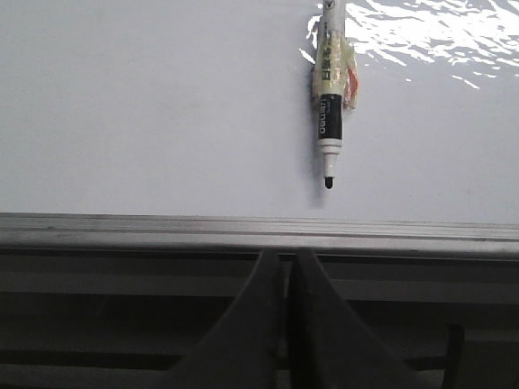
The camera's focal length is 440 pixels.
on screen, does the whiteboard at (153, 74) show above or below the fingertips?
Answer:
above
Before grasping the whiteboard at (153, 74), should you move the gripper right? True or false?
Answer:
false
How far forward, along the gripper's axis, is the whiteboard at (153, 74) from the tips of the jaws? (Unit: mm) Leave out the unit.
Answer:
203
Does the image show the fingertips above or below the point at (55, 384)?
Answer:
above
